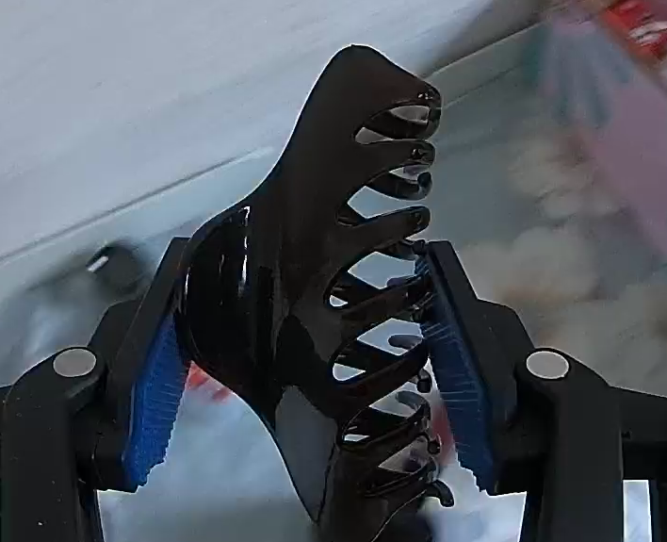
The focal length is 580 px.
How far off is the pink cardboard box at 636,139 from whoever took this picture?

31.9 cm

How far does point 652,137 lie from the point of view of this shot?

30.6 cm

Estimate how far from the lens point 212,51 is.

25.5 cm

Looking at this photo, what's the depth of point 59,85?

22.4 cm

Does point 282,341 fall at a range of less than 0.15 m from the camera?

yes

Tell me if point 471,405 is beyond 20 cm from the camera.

no

